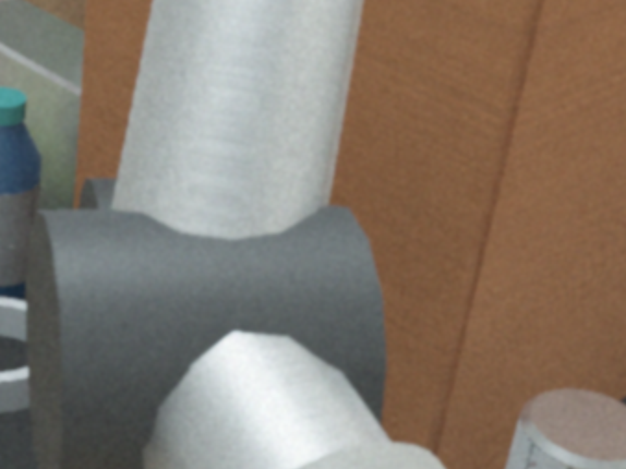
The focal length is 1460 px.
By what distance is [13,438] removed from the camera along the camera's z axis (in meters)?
0.855

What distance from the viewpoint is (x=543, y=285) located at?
813 mm

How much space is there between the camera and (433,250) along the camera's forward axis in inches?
29.74

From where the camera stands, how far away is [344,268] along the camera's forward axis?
0.393 metres

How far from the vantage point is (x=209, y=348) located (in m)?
0.375

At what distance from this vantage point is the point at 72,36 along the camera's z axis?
115.9 centimetres

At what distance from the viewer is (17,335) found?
94.3 centimetres
